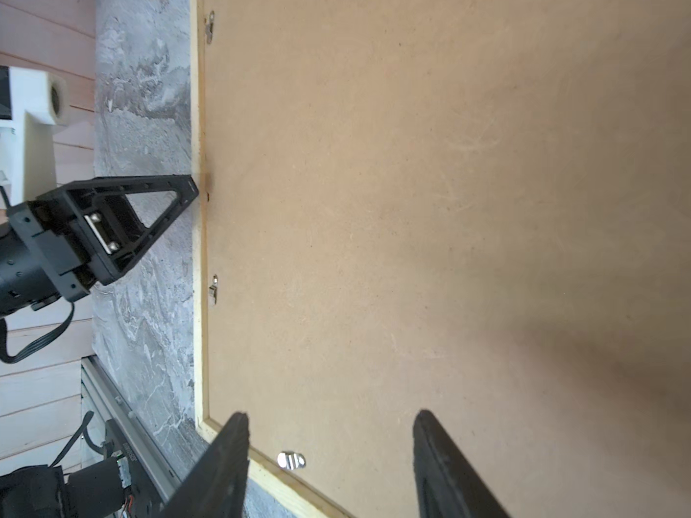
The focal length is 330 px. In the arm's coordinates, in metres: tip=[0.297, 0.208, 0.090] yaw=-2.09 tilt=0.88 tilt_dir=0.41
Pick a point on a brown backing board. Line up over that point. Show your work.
Brown backing board: at (511, 171)
Spot straight below the gripper: (438, 365)
Gap right in the picture ≈ 0.030 m
Gap up in the picture ≈ 0.076 m
Picture right, in the arm's axes = (cos(yaw), sin(yaw)) = (cos(-2.09), sin(-2.09)) = (-0.496, -0.868)
Picture up, in the arm's axes = (-sin(yaw), cos(yaw)) = (0.868, -0.496)
Move = gap right · picture right + gap up · picture up = 0.030 · (-0.496, -0.868) + 0.076 · (0.868, -0.496) = (0.051, -0.064) m
New position = tip + move = (0.297, 0.208) + (0.051, -0.064) = (0.348, 0.144) m
Distance to move = √(0.051² + (-0.064)²) = 0.082 m
Already lined up (within 0.02 m)? 0.082 ≥ 0.02, so no
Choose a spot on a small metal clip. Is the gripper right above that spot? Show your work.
Small metal clip: at (292, 461)
Spot straight below the gripper: (438, 365)
Gap right in the picture ≈ -0.097 m
Gap up in the picture ≈ -0.078 m
Picture right, in the arm's axes = (cos(yaw), sin(yaw)) = (cos(-2.09), sin(-2.09)) = (-0.496, -0.868)
Picture up, in the arm's axes = (-sin(yaw), cos(yaw)) = (0.868, -0.496)
Move = gap right · picture right + gap up · picture up = -0.097 · (-0.496, -0.868) + (-0.078) · (0.868, -0.496) = (-0.020, 0.123) m
New position = tip + move = (0.297, 0.208) + (-0.020, 0.123) = (0.277, 0.331) m
Distance to move = √((-0.020)² + 0.123²) = 0.125 m
Lined up (within 0.02 m)? 0.125 ≥ 0.02, so no
